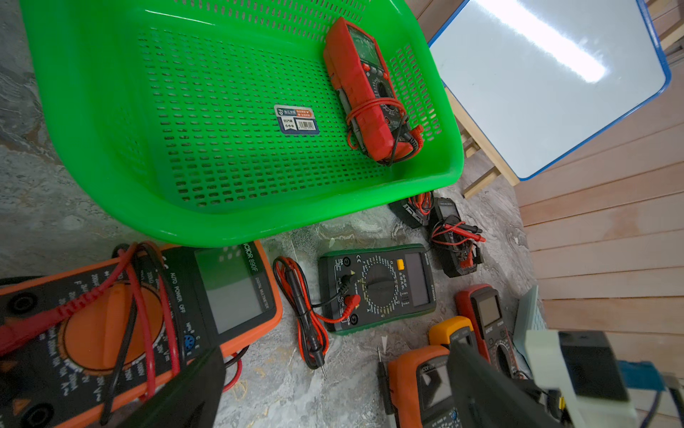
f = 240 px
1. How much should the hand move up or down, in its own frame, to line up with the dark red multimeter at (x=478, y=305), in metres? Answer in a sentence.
Move 0.178m down.
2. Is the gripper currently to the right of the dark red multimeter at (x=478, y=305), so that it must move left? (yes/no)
no
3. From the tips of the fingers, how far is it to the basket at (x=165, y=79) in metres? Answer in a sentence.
That's about 0.261m.
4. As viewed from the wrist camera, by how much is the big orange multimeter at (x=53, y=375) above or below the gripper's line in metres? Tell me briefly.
Just 0.026m down.
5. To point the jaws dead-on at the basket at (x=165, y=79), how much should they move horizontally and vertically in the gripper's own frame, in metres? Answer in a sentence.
The gripper should go 0.156m left and 0.096m up.
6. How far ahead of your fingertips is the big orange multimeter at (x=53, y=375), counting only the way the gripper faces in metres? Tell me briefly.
0.008m along the approach axis.
